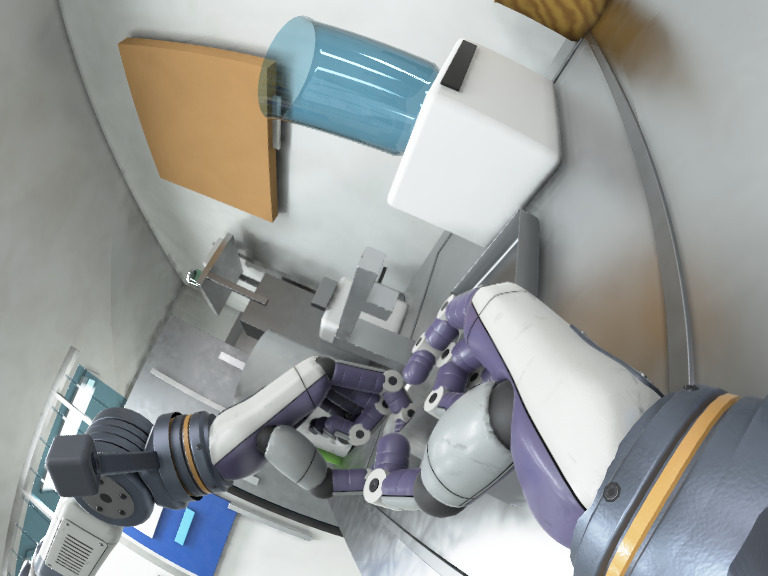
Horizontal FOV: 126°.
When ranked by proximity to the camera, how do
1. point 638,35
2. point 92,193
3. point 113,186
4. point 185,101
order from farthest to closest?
point 113,186 → point 92,193 → point 185,101 → point 638,35

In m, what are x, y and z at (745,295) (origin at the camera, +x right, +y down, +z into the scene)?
(0.199, 0.004, 0.117)

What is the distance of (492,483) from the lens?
0.093m

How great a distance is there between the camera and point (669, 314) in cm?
17.2

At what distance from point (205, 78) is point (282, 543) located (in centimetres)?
213.5

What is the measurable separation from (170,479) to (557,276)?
0.401 metres

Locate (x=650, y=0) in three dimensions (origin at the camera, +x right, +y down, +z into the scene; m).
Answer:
(0.356, -0.384, 0.249)

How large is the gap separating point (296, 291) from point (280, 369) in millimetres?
1014

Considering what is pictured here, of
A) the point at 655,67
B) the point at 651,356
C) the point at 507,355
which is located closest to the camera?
the point at 507,355

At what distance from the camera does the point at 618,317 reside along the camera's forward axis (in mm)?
231

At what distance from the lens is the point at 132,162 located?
1.772 meters

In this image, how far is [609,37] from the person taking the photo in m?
0.364

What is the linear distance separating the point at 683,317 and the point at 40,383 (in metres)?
3.146

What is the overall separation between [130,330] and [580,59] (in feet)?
12.211

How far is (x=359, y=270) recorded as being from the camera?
24.49 inches

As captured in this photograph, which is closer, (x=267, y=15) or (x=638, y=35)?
(x=638, y=35)

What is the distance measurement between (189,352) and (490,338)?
193.6 centimetres

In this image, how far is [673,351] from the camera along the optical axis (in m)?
0.159

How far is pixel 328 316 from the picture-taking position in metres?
1.287

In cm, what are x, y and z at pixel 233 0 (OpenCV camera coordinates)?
(-48.9, -93.5, 78.4)

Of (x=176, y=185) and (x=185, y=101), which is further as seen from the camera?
(x=176, y=185)

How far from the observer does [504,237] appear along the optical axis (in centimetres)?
51.5

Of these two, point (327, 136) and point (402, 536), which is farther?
point (327, 136)
